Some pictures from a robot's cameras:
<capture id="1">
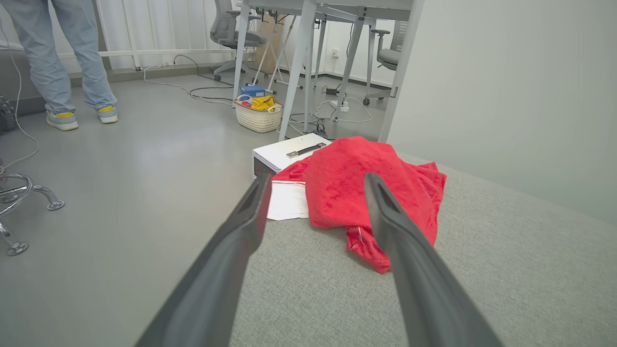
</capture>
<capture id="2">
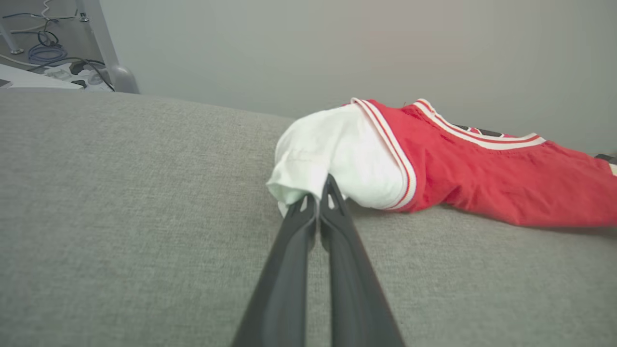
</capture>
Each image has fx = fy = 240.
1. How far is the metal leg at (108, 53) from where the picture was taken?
16.4 inches
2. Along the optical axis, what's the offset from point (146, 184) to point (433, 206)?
2.0 inches
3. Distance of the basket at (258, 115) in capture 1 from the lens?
55.3 inches
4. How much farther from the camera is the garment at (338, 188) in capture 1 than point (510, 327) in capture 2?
6.9 inches
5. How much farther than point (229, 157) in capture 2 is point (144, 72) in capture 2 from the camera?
10.0 inches
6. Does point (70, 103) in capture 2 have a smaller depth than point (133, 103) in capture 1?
Yes
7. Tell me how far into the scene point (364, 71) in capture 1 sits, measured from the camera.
118.9 inches
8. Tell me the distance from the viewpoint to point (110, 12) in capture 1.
78.7 inches
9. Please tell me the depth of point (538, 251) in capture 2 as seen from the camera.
7.5 inches
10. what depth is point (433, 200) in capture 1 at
14.5 inches
